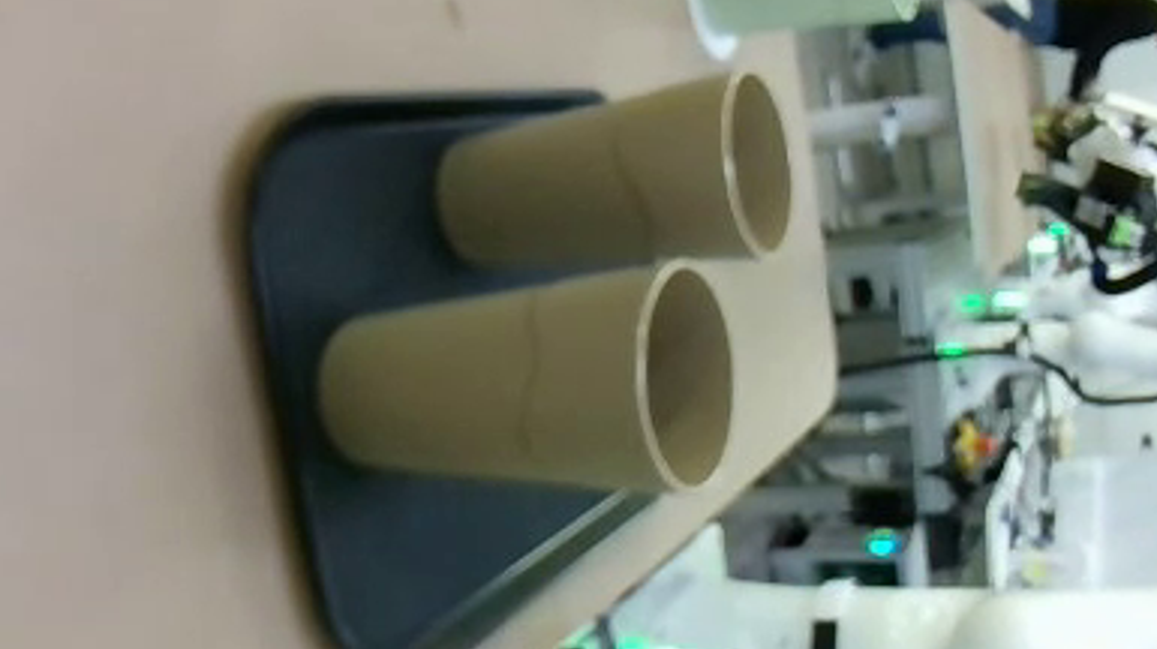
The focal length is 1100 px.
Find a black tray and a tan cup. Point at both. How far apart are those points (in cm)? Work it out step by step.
Black tray: at (425, 560), depth ≈ 50.6 cm
Tan cup: at (584, 380), depth ≈ 37.2 cm
Difference in the image plane ≈ 12.0 cm
Depth difference = 50.6 - 37.2 = 13.4 cm
Straight-line distance = √(difference in the image plane² + depth difference²) = √(12.0² + 13.4²) = 18.0 cm
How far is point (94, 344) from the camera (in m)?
0.36
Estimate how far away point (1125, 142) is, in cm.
100.4
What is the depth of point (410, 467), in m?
0.44
